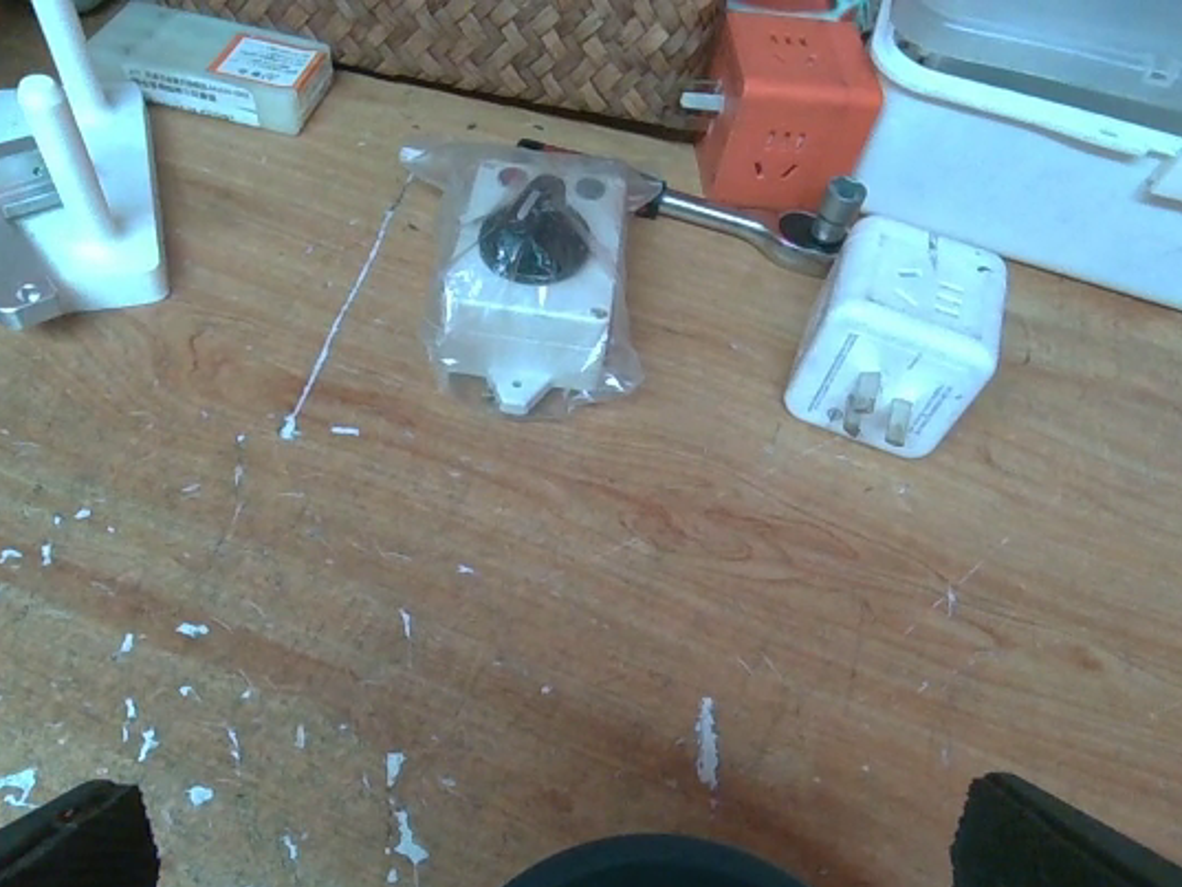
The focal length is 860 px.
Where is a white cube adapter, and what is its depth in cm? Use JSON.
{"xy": [901, 342], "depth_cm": 27.6}
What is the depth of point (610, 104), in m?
0.384
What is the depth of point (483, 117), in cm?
40.2
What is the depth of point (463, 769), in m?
0.239
